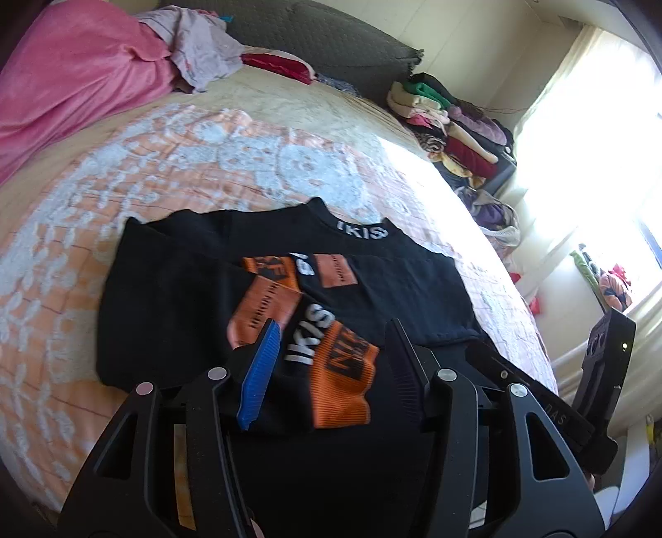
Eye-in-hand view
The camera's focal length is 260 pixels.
farther from camera (the orange-and-white bedspread @ x=206, y=157 vs the black sweatshirt @ x=173, y=314): The orange-and-white bedspread
farther from camera (the surface at x=417, y=220 vs the white-lettered collar @ x=364, y=231): The surface at x=417, y=220
farther from camera (the surface at x=262, y=162 vs the surface at x=481, y=136): The surface at x=481, y=136
farther from camera (the surface at x=305, y=246 vs the surface at x=271, y=197): The surface at x=271, y=197
farther from camera (the surface at x=408, y=424 vs the surface at x=207, y=127): The surface at x=207, y=127
the orange-and-white bedspread @ x=206, y=157 → the surface at x=408, y=424 length: 446 millimetres
